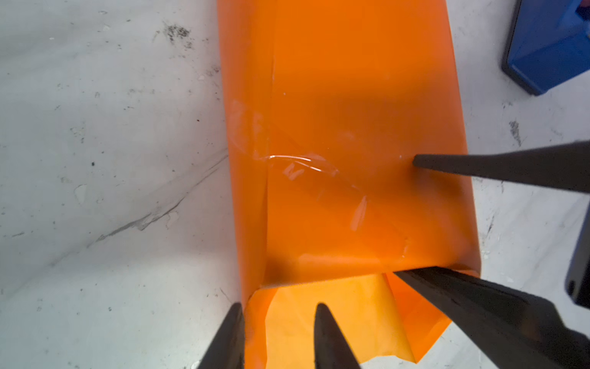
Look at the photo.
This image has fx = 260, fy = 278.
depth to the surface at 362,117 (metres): 0.135
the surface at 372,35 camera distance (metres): 0.145
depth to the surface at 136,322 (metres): 0.159
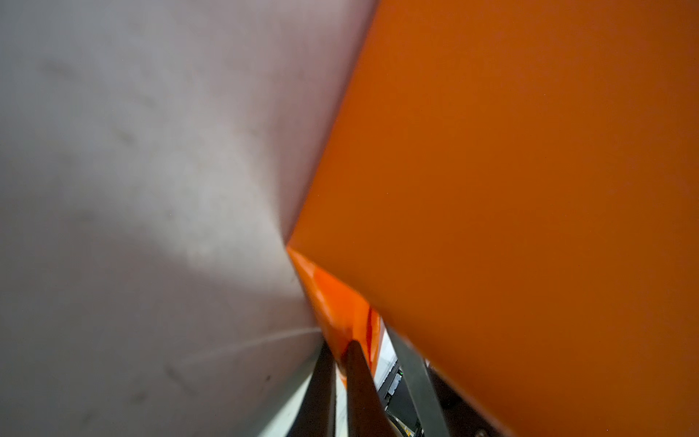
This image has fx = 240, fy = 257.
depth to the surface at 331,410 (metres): 0.067
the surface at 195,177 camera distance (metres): 0.033
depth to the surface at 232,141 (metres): 0.035
